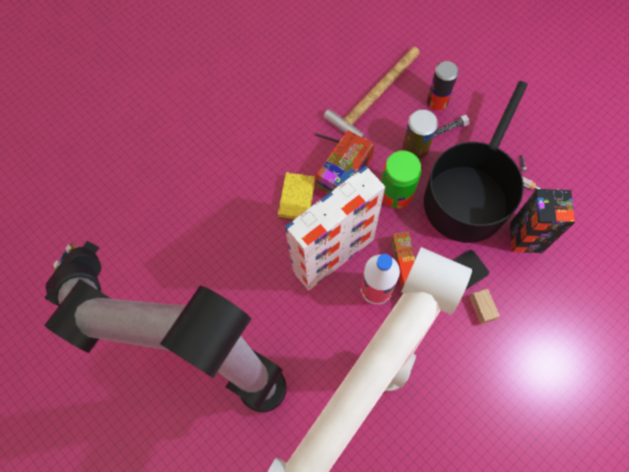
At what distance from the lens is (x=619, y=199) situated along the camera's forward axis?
1.38 meters

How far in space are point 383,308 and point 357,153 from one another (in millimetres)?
354

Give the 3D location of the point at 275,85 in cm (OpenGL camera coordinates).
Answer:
(-9.9, 38.4, -150.3)

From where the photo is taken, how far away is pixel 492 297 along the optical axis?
130.0cm

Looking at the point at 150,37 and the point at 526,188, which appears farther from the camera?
the point at 150,37

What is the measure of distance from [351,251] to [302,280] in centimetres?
12.6

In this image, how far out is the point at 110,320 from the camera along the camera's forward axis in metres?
0.77

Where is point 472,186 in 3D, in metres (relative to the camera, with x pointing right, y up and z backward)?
(0.371, 0.117, -1.389)

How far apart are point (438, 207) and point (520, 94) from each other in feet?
1.06

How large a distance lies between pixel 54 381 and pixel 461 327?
878 mm

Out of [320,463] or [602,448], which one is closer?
[320,463]

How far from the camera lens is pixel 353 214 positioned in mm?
1087

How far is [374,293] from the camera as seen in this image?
3.995 feet

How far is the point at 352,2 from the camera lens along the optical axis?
1.59m

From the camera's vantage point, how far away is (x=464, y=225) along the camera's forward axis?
1251 millimetres

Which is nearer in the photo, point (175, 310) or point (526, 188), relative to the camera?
point (175, 310)

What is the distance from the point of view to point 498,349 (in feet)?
4.13

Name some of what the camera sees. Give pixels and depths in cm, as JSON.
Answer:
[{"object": "sponge", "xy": [296, 196], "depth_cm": 136.5}, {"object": "jar", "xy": [400, 179], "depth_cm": 124.4}]
